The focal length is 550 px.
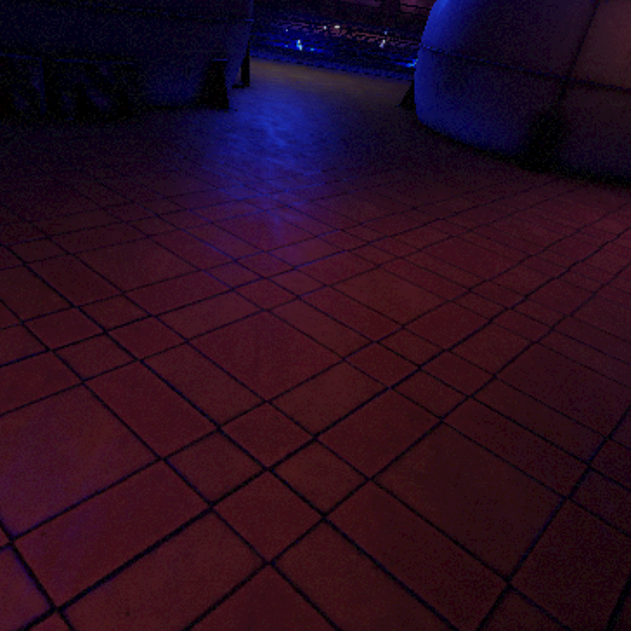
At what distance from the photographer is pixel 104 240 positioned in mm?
5483

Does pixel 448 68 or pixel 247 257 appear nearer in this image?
pixel 247 257

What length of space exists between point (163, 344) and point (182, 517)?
5.28 ft

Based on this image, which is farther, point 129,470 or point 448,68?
point 448,68

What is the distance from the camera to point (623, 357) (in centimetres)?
537

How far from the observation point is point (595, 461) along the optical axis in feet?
13.0

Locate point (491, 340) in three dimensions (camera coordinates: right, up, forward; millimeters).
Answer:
(1556, -229, 5183)

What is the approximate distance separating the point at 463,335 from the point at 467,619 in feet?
9.25

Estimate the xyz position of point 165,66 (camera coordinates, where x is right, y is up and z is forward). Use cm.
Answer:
(-296, 483, 1057)

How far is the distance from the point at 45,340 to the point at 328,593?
264 centimetres

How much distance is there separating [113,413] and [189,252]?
2536 mm

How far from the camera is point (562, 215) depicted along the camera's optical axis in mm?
9176

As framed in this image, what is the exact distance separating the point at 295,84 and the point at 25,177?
12.0m

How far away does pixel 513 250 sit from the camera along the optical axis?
7.38 m

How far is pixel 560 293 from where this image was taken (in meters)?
6.42

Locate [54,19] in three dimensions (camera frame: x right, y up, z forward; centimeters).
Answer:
(-455, 512, 925)

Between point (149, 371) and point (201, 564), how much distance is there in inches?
61.4

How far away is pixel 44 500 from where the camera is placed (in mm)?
2765

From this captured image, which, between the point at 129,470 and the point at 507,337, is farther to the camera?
the point at 507,337

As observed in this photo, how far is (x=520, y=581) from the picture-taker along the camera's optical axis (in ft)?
9.80

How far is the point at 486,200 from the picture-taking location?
922 centimetres

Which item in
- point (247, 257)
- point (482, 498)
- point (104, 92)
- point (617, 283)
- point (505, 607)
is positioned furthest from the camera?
point (104, 92)

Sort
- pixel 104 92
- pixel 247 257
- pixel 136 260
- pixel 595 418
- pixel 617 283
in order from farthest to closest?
pixel 104 92
pixel 617 283
pixel 247 257
pixel 136 260
pixel 595 418
